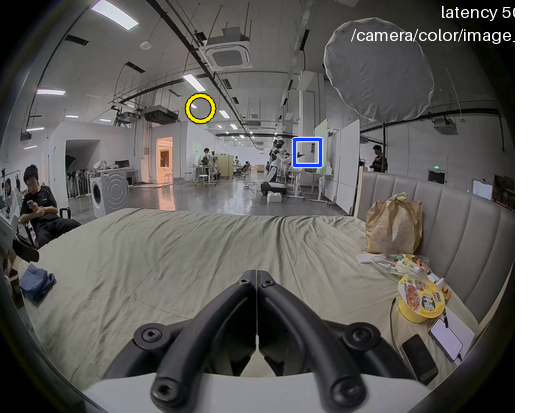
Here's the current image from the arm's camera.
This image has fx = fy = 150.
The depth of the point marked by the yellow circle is 20.2 feet.
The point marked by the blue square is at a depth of 17.6 feet.
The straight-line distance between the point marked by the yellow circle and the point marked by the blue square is 18.0 feet.
